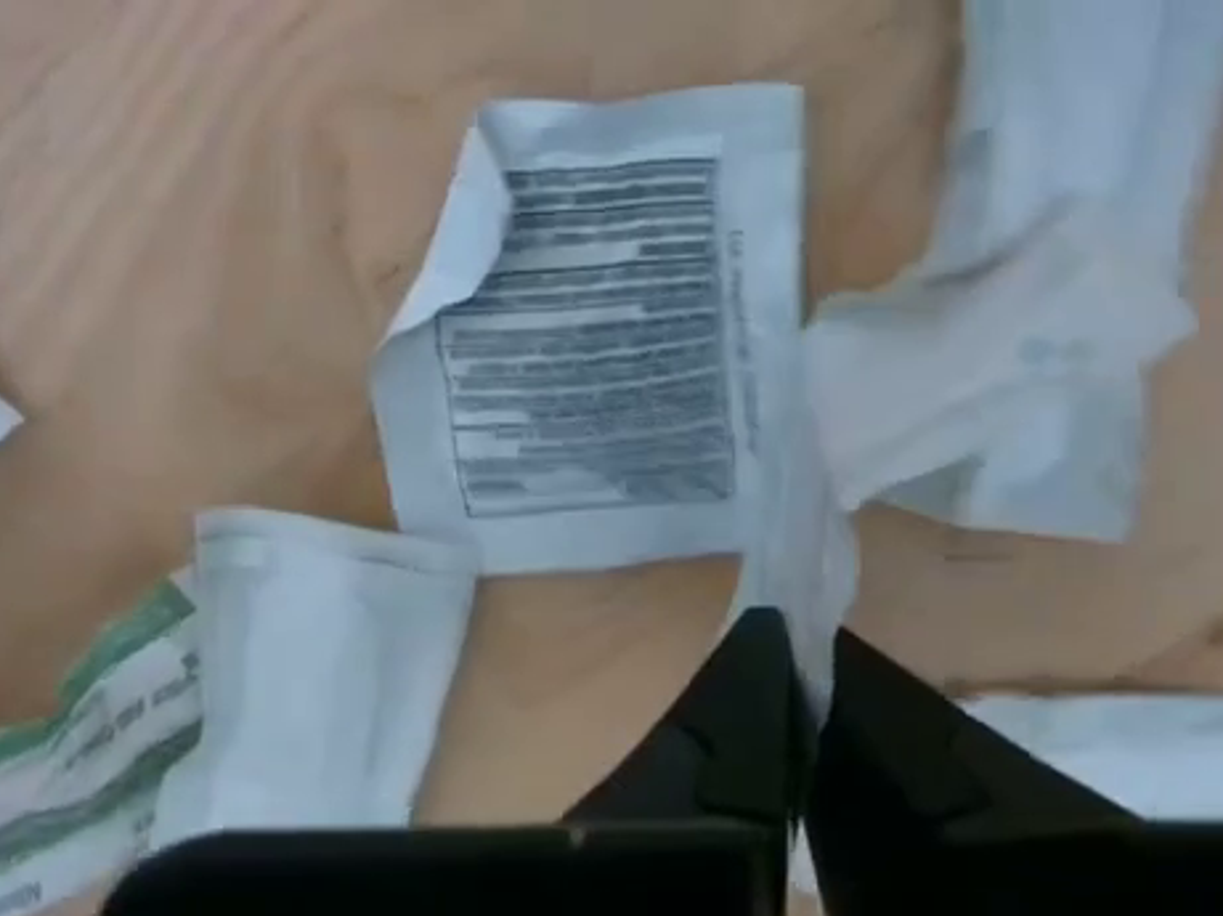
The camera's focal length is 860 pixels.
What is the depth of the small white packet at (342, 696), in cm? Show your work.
Real size ≈ 3.0 cm
Endpoints: (204, 677), (440, 711)
Size in the image = sqrt((440 - 204)^2 + (711 - 677)^2) = 238 px
Depth = focal length * real size / size in the image = 860 * 3.0 / 238 = 10.8 cm
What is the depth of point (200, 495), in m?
0.106
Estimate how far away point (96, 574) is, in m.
0.109
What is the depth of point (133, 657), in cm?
11.0
